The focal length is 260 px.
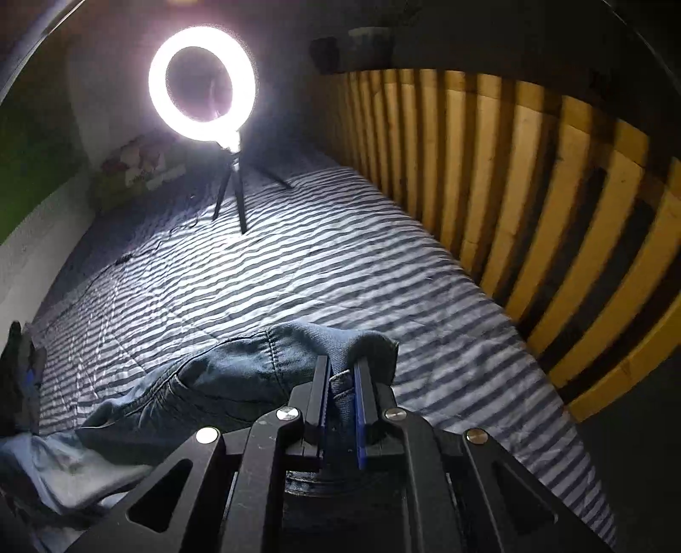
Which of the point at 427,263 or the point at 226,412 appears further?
the point at 427,263

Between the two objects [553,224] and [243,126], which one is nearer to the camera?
[553,224]

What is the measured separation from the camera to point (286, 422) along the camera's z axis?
7.3 cm

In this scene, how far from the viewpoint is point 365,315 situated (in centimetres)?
31.7

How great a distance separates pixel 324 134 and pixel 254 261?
1.917 feet

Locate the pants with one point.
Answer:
(238, 374)

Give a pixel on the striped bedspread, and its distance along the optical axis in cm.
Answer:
(298,272), 38.5 cm

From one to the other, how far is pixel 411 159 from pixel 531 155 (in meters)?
0.239

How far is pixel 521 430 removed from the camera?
0.188m

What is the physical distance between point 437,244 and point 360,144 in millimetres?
345

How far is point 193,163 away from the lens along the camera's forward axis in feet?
3.234

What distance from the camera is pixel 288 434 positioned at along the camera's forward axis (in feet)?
0.234

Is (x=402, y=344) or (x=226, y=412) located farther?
(x=402, y=344)

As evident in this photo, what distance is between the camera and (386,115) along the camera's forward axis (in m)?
0.403

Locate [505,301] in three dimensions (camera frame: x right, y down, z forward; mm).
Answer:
(228, 15, 309)

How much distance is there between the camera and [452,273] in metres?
0.339

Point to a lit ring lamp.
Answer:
[202,85]

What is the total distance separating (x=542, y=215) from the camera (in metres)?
0.201

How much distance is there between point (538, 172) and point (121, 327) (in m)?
0.665

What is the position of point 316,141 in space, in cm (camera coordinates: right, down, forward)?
(-8.8, -55.3, 85.7)
